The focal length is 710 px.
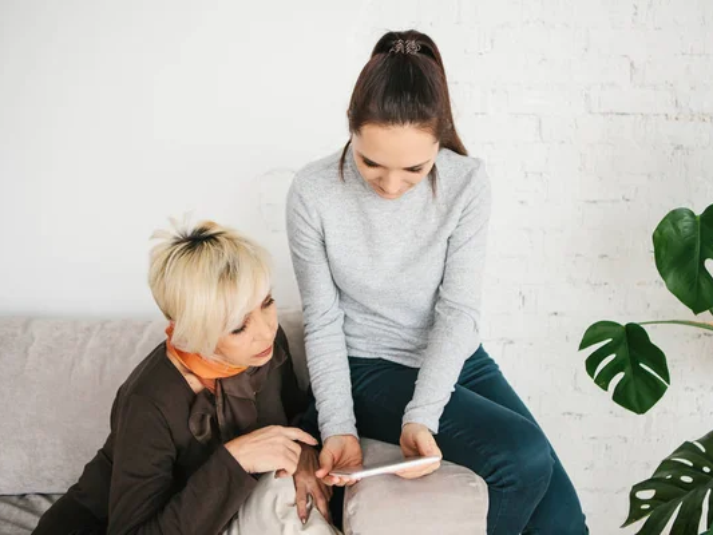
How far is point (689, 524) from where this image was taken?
152 centimetres

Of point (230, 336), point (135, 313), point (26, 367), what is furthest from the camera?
point (135, 313)

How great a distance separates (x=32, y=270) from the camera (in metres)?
2.01

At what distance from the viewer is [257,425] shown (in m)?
1.42

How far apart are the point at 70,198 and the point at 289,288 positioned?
0.64 metres

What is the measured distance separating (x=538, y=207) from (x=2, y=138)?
1468 mm

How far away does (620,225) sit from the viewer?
203 centimetres

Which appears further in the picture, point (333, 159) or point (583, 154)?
point (583, 154)

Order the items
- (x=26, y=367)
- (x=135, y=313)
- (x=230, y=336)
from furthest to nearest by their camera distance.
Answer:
1. (x=135, y=313)
2. (x=26, y=367)
3. (x=230, y=336)

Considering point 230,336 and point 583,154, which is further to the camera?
point 583,154

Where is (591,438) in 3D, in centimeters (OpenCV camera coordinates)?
(73, 53, 220)

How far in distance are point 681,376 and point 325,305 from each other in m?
1.27

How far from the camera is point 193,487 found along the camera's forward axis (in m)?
1.24

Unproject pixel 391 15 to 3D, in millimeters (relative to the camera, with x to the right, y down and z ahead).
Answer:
(90, -650, 1837)

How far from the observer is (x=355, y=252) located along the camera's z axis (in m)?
1.47

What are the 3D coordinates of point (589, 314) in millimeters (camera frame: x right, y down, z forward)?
(690, 141, 2098)

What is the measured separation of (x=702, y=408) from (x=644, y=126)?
2.93ft

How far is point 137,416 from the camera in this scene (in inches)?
49.9

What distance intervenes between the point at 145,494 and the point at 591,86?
1.50 meters

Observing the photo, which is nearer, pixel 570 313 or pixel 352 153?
pixel 352 153

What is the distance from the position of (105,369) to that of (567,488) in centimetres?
109

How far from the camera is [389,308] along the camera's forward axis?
1509 millimetres

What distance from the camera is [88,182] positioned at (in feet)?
6.36
